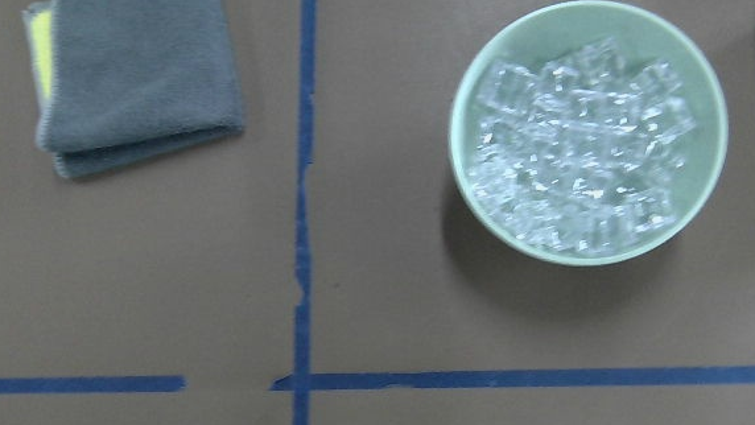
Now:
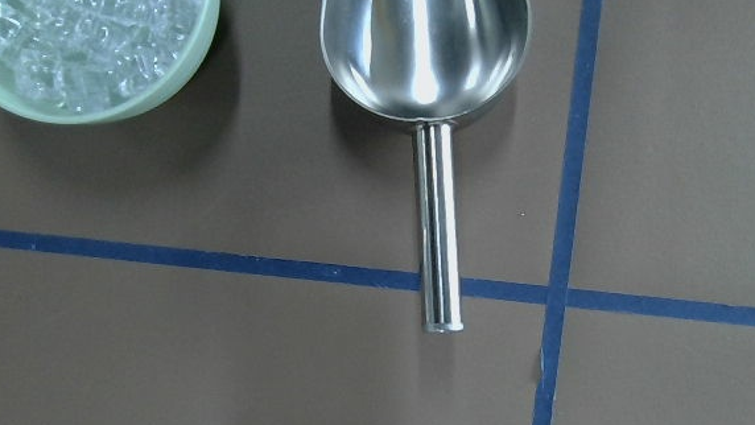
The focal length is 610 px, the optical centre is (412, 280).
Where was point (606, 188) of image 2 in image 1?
out of view
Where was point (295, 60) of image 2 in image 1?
[727, 181]
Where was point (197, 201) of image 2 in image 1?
[651, 320]
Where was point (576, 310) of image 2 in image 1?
out of view
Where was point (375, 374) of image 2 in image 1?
out of view
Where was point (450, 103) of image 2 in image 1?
out of view
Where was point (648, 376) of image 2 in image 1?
out of view
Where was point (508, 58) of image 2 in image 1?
out of view
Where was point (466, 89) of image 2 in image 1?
out of view
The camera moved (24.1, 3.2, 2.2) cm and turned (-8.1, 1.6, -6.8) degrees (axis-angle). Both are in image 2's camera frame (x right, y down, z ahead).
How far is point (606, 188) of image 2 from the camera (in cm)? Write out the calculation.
In image 1: out of view, so can't triangulate
Estimated depth ~ 31.6 cm
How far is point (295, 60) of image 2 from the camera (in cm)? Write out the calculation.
In image 1: (727, 181)
Lens distortion: small
Corrected for the turn = (727, 181) rotated by (8.1, -1.6, 6.8) degrees = (729, 130)
Parallax in x = 729 - 295 = 434 px
Pixels from centre = 729 - 412 = 317 px
Depth = (focal length * move right - pixels from centre * move ahead) / parallax = (610 * 24.1 - 317 * 2.2) / 434 = (14701 - 697.4) / 434 = 14003.6 / 434 = 32.3 cm
